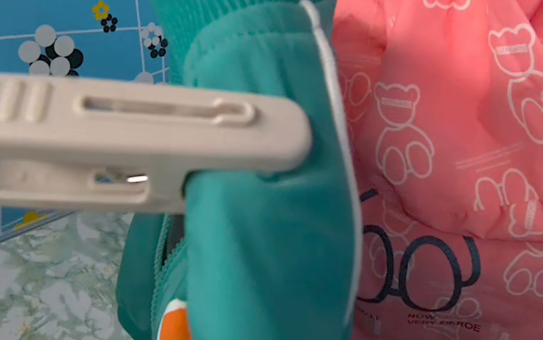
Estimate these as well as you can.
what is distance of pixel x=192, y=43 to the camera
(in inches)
3.5in.
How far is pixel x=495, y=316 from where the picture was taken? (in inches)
15.5in.
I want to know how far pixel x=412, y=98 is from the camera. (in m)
0.325m.
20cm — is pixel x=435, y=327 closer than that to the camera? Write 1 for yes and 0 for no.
0
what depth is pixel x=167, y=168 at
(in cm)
7.5cm.
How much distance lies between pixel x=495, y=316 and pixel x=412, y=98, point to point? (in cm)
18.8cm.
